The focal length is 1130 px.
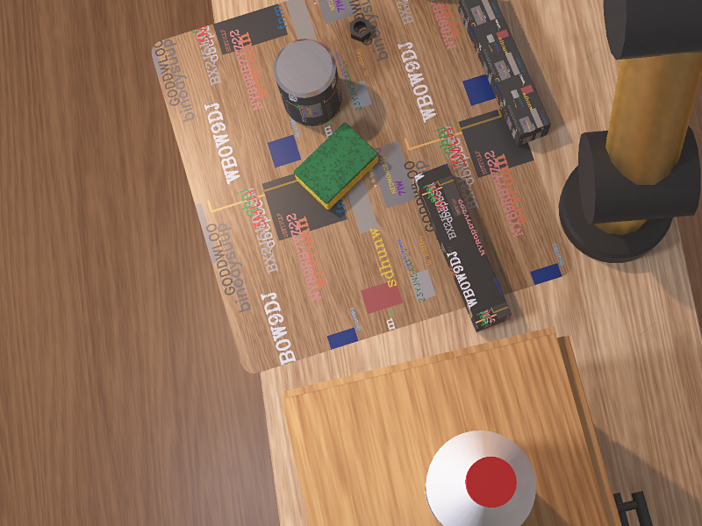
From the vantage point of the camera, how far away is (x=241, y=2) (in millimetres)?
1468

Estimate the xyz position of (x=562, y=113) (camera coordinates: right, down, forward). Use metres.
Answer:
(0.264, -0.187, 1.411)

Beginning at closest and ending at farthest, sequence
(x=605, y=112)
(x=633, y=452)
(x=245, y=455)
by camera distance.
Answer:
(x=633, y=452) → (x=605, y=112) → (x=245, y=455)

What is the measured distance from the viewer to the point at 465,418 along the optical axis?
0.980 metres

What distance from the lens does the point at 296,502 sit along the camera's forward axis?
4.360 feet

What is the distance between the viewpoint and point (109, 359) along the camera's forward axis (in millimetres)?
2296

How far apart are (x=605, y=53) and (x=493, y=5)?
6.18 inches

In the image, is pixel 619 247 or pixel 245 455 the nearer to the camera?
pixel 619 247

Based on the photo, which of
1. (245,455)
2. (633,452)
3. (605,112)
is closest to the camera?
(633,452)

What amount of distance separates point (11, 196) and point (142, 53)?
415mm

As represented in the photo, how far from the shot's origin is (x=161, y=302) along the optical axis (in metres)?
2.315

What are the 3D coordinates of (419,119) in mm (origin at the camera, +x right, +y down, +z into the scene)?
(87, -180, 1419)

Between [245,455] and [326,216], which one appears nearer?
[326,216]

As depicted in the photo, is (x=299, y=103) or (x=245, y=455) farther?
(x=245, y=455)

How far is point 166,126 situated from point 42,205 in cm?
30.8

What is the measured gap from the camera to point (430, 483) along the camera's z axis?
78.2 centimetres

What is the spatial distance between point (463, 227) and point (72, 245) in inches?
48.55

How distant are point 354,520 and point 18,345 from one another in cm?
151.0

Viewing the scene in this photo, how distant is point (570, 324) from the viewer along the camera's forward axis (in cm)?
135.4

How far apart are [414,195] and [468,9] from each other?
0.792 feet

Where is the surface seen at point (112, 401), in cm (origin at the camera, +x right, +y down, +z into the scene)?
(-48.1, 28.1, 227.7)

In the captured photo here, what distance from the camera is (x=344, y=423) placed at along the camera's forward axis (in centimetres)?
98.5

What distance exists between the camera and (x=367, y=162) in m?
1.377
